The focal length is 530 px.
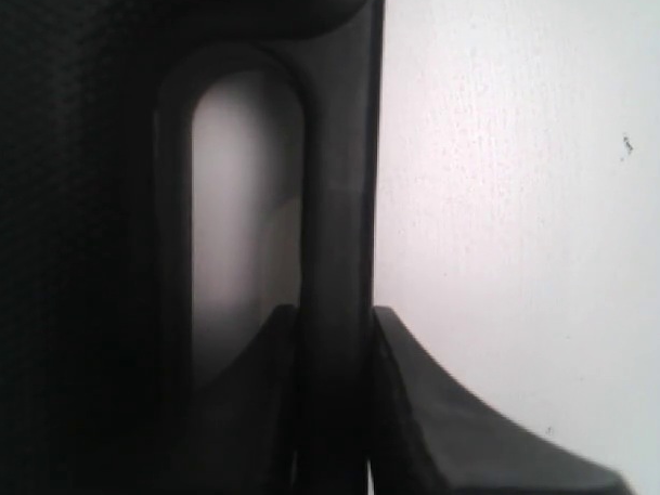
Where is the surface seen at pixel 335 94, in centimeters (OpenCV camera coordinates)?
(0.1, -2.7, 9.2)

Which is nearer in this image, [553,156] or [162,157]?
[162,157]

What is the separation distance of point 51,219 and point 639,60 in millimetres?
141

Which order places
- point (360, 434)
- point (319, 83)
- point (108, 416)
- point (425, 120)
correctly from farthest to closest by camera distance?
point (425, 120) → point (108, 416) → point (319, 83) → point (360, 434)

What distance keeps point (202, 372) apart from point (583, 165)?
0.108 metres

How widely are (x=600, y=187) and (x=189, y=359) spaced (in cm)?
11.0

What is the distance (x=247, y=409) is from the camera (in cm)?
7.4

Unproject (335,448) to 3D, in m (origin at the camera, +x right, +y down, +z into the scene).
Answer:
(0.001, 0.035, 0.095)

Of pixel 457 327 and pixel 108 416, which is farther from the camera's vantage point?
pixel 457 327

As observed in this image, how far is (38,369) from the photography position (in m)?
0.109

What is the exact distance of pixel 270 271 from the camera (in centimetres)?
13.0

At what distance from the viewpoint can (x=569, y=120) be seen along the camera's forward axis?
0.134 metres

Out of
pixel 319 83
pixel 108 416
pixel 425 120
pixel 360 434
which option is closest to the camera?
pixel 360 434

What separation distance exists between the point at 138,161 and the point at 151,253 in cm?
1.9

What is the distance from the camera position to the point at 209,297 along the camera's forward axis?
129mm

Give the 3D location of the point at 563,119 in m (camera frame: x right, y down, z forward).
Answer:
(0.058, -0.032, 0.134)

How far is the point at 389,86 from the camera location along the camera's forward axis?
0.131m

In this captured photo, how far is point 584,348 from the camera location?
0.468 ft

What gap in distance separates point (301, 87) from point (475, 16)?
61 millimetres

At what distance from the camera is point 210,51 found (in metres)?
0.106

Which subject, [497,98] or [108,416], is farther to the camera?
[497,98]

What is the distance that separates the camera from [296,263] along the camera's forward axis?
0.428ft
